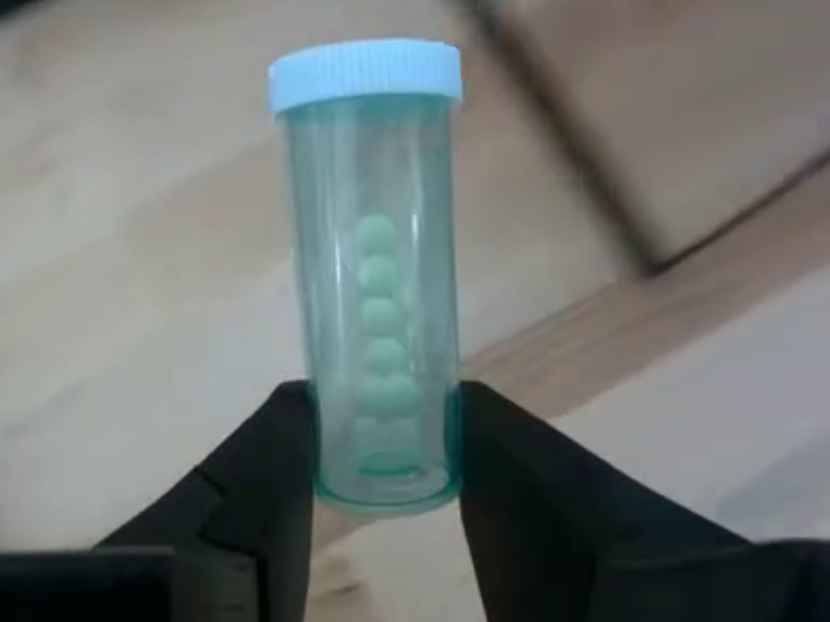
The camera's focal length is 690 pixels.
Figure out the length of the teal medicine bottle at (x=366, y=96).
[A] 304 millimetres [B] 140 millimetres [C] 65 millimetres
Answer: [C] 65 millimetres
